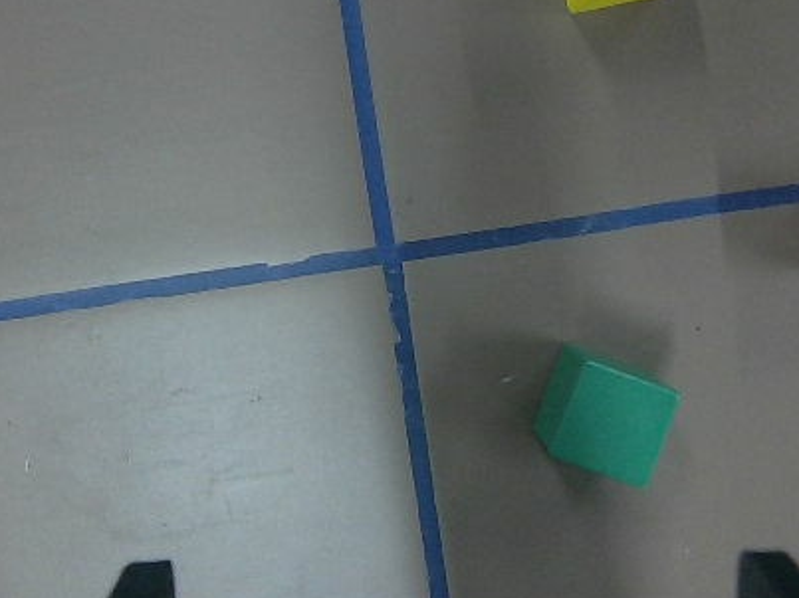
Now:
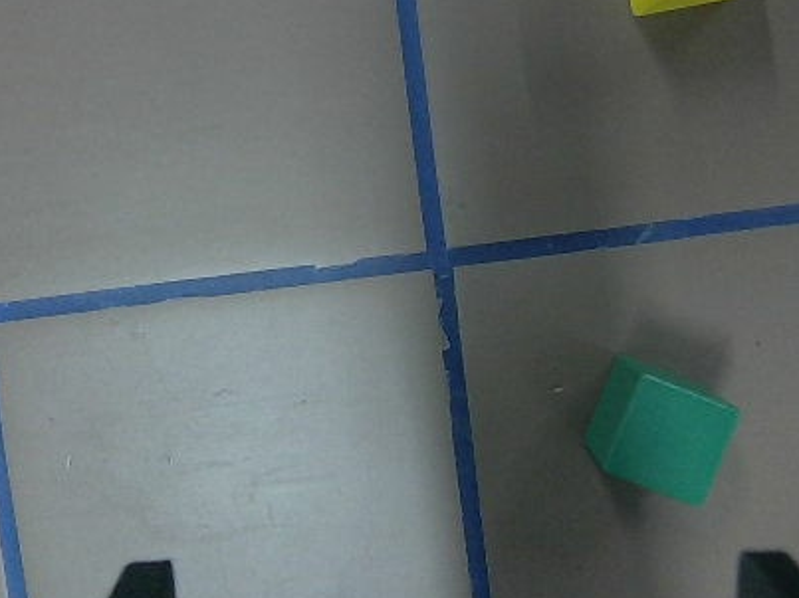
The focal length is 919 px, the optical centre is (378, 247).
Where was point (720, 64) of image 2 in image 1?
[655, 59]
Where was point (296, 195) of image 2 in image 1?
[246, 194]
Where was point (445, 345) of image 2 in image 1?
[396, 339]
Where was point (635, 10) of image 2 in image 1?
[571, 8]
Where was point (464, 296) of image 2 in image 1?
[414, 290]
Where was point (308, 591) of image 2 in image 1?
[268, 584]
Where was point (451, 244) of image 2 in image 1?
[399, 239]
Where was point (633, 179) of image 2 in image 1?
[574, 172]
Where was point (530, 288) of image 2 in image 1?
[477, 280]
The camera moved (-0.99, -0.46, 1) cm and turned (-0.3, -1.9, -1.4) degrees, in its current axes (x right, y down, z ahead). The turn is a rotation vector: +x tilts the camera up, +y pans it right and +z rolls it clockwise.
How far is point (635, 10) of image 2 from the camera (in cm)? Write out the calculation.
In image 1: (571, 8)
Lens distortion: small
Corrected for the turn = (571, 8) rotated by (0.3, 1.9, 1.4) degrees = (609, 6)
Shift in x = 609 - 635 = -26 px
Pixels from centre = 609 - 378 = 231 px
Depth = (focal length * move right - pixels from centre * move ahead) / shift = (919 * (-0.99) - 231 * 1) / (-26) = (-909.81 - 231) / (-26) = -1140.81 / (-26) = 43.9 cm
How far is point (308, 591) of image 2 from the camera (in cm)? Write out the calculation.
In image 1: (268, 584)
Lens distortion: small
Corrected for the turn = (268, 584) rotated by (0.3, 1.9, 1.4) degrees = (291, 575)
Shift in x = 291 - 308 = -17 px
Pixels from centre = 291 - 378 = -87 px
Depth = (focal length * move right - pixels from centre * move ahead) / shift = (919 * (-0.99) - (-87) * 1) / (-17) = (-909.81 - (-87)) / (-17) = -822.81 / (-17) = 48.4 cm
